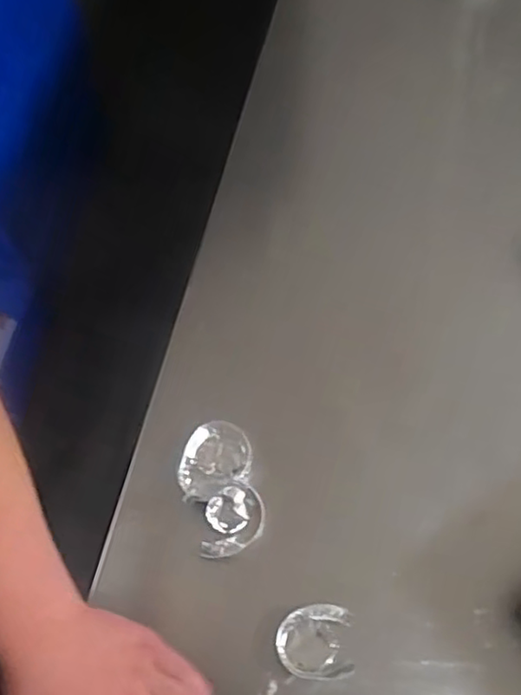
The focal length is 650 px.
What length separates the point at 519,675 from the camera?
58.0cm

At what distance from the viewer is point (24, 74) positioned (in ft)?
5.97

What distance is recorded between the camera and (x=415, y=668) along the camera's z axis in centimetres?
59.3

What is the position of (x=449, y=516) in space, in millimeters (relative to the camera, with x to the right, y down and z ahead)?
(207, 190, 671)

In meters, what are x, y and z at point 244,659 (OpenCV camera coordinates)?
(-0.017, 0.321, 0.603)

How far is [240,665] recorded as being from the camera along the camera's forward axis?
60.0 cm

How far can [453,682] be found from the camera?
22.89 inches

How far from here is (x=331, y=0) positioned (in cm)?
155.3

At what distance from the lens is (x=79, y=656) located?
0.43m

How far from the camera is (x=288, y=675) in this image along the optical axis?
0.59m

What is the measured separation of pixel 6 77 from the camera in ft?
5.85

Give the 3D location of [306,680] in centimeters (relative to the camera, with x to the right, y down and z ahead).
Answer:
(4.6, 34.0, 59.3)
